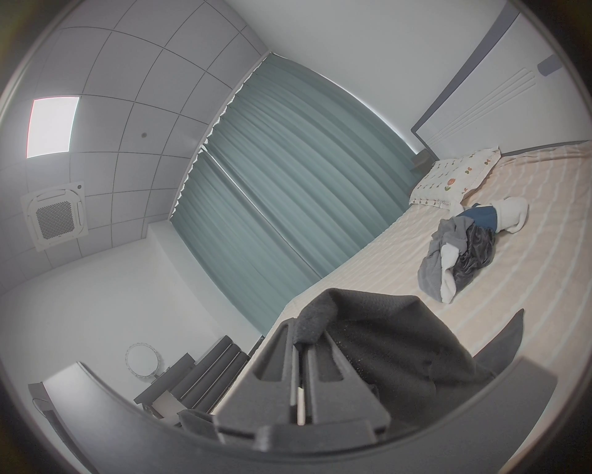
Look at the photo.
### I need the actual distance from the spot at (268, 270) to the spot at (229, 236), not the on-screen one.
2.5 ft

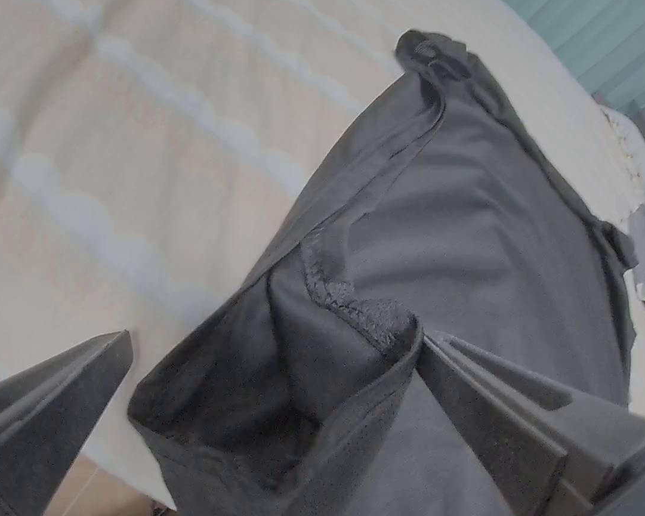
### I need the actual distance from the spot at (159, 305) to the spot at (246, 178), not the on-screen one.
0.2 ft

